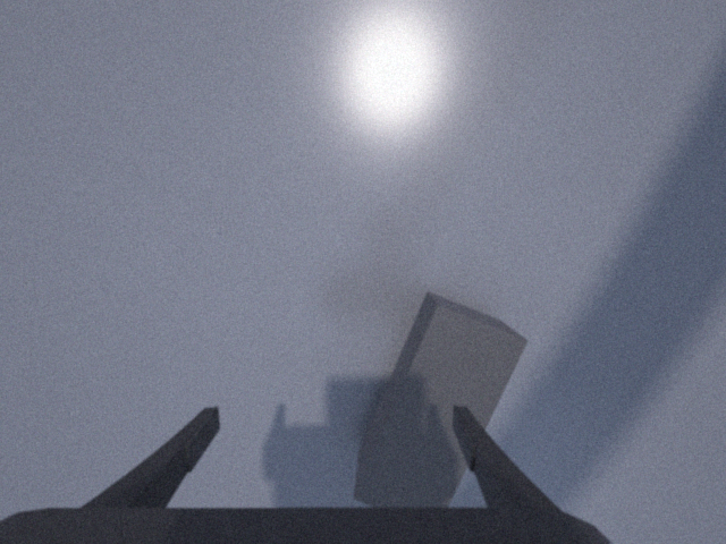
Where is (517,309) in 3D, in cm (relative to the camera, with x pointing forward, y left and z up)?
(18.4, -8.4, -2.1)

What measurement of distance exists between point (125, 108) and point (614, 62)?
253mm

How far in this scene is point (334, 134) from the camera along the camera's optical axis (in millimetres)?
178

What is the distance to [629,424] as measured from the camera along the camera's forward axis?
0.617 feet

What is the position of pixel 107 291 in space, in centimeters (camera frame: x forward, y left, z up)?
(19.6, 14.8, -1.1)

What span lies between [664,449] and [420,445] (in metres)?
0.145

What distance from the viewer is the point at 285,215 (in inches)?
7.27

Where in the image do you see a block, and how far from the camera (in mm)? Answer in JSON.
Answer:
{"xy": [423, 401], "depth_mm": 157}

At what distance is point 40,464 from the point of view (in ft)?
0.695

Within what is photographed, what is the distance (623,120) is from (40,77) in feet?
1.006

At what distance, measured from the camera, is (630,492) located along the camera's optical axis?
19.3cm

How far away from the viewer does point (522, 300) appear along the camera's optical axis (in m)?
0.183

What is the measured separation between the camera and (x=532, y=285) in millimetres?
182

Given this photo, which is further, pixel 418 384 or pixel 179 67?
pixel 179 67

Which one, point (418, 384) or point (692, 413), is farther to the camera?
point (692, 413)

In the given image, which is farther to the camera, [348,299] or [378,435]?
[348,299]

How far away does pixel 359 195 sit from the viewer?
18.1 cm

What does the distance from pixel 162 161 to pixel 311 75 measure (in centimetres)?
9.3
